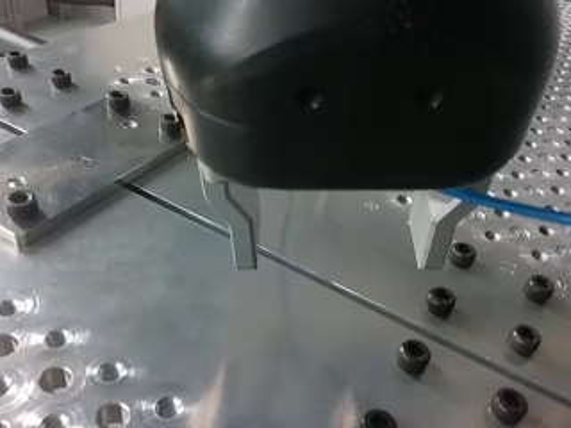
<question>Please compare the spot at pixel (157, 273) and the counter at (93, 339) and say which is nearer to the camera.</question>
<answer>The counter at (93, 339)</answer>
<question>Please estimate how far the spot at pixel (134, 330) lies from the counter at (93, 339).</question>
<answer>Around 1.2 cm</answer>
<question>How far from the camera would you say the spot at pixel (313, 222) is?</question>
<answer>Around 22.0 cm</answer>
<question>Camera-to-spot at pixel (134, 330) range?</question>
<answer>Around 16.5 cm</answer>
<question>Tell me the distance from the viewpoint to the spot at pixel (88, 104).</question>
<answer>Around 26.9 cm</answer>
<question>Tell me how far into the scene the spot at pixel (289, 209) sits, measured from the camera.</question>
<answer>Around 22.4 cm</answer>
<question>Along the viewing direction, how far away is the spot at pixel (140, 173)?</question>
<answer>Around 22.8 cm</answer>
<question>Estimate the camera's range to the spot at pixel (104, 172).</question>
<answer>Around 21.9 cm</answer>
